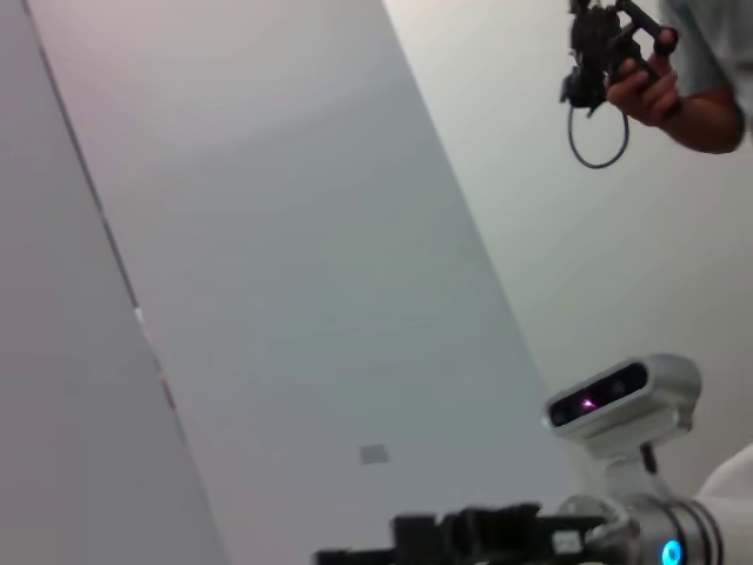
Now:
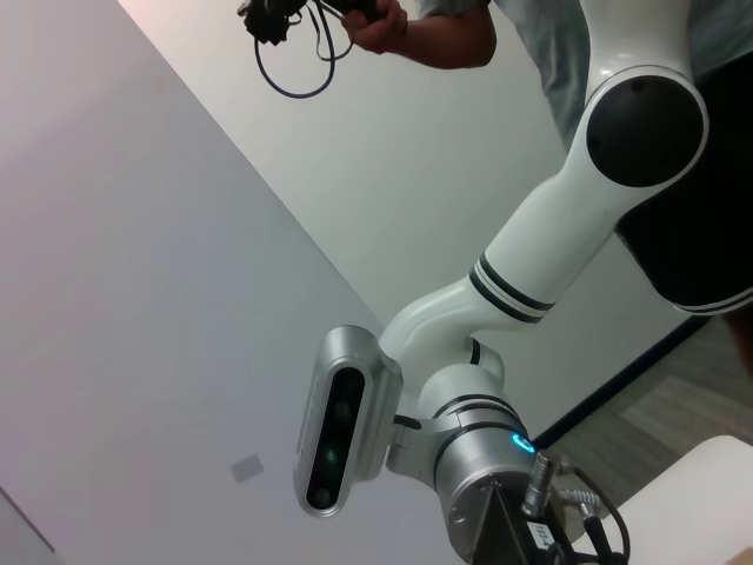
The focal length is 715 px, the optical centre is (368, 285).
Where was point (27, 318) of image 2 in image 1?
[238, 266]
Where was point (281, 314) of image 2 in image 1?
[446, 328]
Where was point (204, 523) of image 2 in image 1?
[325, 488]
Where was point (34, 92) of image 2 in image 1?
[300, 82]
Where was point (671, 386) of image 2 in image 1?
out of view
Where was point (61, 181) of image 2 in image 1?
[299, 162]
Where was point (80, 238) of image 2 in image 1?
[299, 213]
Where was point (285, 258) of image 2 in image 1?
[465, 279]
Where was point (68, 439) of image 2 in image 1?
[239, 377]
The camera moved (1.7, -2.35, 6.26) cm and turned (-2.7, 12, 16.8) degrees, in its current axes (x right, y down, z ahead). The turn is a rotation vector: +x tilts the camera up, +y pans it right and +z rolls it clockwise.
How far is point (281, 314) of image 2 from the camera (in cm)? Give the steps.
Same point in image 1: (446, 328)
Lens distortion: small
Corrected for the turn = (446, 328) rotated by (2.7, -12, -16.8) degrees = (302, 292)
Shift in y = 292 − 314 = -22 px
Pixels from centre = 292 − 285 = 7 px
Depth = (focal length × move down − pixels from centre × move ahead) ÷ shift = (715 × (-2.35) − 7 × 6.26) ÷ (-22) = (-1680.25 − 43.82) ÷ (-22) = -1724.07 ÷ (-22) = 78.4 cm
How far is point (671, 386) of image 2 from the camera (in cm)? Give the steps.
Same point in image 1: out of view, so can't triangulate
Depth ≈ 283.9 cm
